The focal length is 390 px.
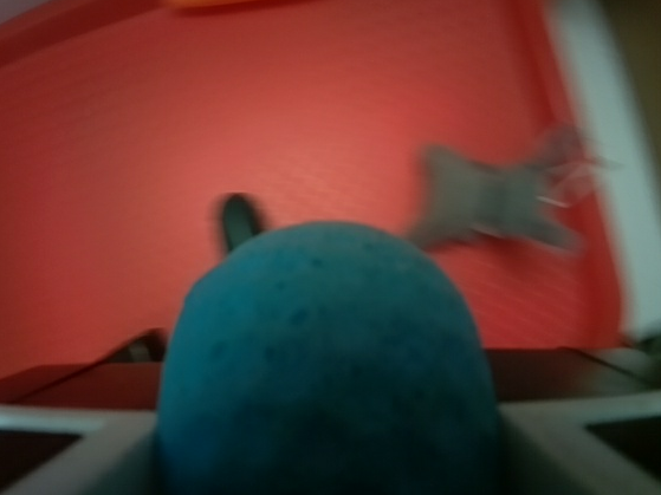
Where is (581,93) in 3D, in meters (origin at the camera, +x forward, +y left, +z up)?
(0.221, -0.146, 0.089)

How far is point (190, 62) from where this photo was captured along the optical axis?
21.9 cm

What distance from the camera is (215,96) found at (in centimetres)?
21.9

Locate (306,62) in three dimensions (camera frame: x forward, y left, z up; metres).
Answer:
(0.217, 0.013, 0.105)

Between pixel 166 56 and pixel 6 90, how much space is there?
11.0cm

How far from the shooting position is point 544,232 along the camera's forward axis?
0.177 m

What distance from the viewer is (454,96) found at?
0.216 m

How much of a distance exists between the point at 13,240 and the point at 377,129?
0.230 m

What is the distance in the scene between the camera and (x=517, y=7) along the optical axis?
0.215m

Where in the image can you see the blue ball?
(325, 370)

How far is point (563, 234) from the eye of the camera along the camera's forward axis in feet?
0.571

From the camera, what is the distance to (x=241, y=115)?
0.218 m

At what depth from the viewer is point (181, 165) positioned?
0.219 meters

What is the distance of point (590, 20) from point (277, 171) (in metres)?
0.209

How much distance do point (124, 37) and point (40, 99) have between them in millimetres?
66
